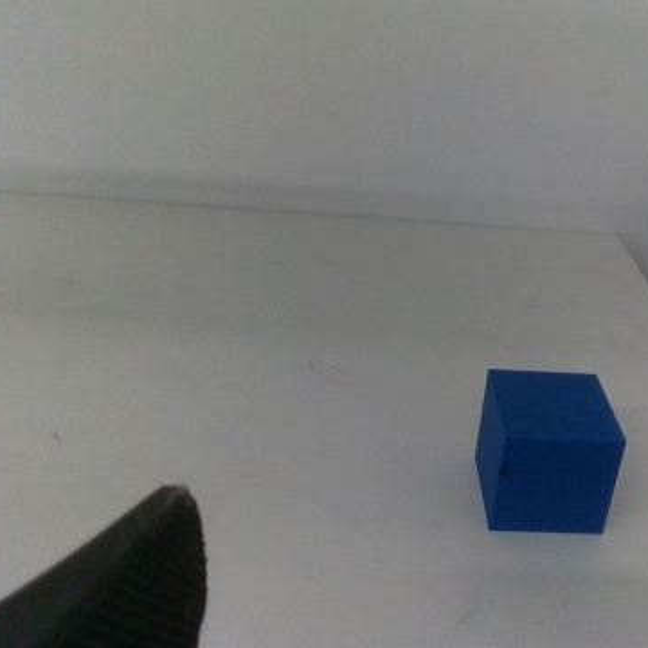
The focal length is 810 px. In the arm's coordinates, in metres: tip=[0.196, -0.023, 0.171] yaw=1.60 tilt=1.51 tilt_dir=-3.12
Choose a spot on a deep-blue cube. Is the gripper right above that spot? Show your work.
Deep-blue cube: pixel (549, 449)
Going straight down, the gripper lands: below the image
Offset right in the image ≈ 0.053 m
Offset up in the image ≈ 0.181 m
Image right, in the arm's axes = (cos(yaw), sin(yaw)) = (cos(1.60), sin(1.60)) = (-0.029, 1.000)
Image up, in the arm's axes = (-sin(yaw), cos(yaw)) = (-1.000, -0.029)
Move = offset right · image right + offset up · image up = 0.053 · (-0.029, 1.000) + 0.181 · (-1.000, -0.029) = (-0.183, 0.048) m
Target = tip + move = (0.196, -0.023) + (-0.183, 0.048) = (0.013, 0.025) m
Distance to move = √((-0.183)² + 0.048²) = 0.189 m
Lined up (within 0.02 m)? 0.189 ≥ 0.02, so no
